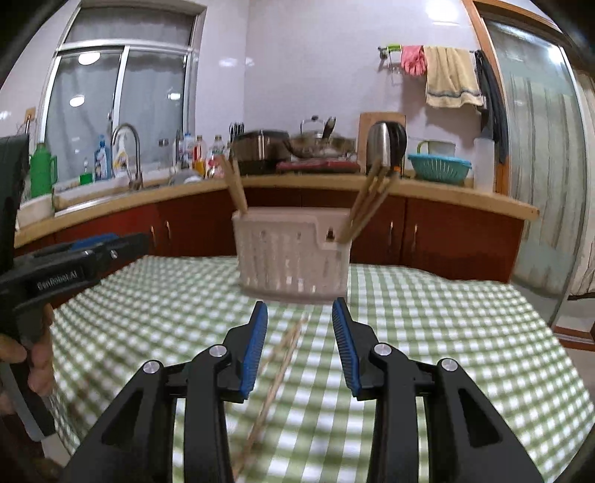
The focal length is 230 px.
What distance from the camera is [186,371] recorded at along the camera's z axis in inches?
2.80

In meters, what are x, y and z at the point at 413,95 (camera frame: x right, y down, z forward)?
(0.590, -0.804, 0.867)

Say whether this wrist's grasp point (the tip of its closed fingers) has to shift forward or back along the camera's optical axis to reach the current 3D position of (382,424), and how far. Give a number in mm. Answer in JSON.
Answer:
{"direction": "back", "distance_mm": 82}

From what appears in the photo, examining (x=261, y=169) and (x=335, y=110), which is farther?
(x=335, y=110)

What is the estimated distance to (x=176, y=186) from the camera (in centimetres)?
75.2

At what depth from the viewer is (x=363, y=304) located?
36.8cm

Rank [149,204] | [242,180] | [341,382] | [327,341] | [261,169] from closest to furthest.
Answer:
[341,382]
[327,341]
[149,204]
[242,180]
[261,169]

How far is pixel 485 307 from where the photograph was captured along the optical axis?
1.026ft

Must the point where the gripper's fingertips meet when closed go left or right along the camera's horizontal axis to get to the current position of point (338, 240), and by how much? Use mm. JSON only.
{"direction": "right", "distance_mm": 56}

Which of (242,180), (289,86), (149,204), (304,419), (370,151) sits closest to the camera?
(304,419)

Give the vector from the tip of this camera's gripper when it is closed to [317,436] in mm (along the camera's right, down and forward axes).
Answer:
(16, 133, 28)

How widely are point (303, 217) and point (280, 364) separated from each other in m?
0.20

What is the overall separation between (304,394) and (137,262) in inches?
23.60

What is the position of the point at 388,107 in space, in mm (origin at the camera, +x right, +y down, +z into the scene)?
(473, -758, 972)

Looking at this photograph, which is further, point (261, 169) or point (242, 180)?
point (261, 169)

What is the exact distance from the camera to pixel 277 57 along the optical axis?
120.6 centimetres

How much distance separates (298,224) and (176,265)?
38.4 cm

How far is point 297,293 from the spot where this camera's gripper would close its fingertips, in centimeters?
23.8

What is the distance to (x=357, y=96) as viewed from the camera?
41.01 inches

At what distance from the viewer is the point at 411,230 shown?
1.978 ft

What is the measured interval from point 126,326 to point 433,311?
52.0 centimetres

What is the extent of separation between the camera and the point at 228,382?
0.220ft

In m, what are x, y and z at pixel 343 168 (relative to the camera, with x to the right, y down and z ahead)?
(0.186, -0.347, 0.908)

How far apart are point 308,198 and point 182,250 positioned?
524mm

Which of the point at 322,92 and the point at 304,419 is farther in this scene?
the point at 322,92

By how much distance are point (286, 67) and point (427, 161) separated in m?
1.19

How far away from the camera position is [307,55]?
109.2 centimetres
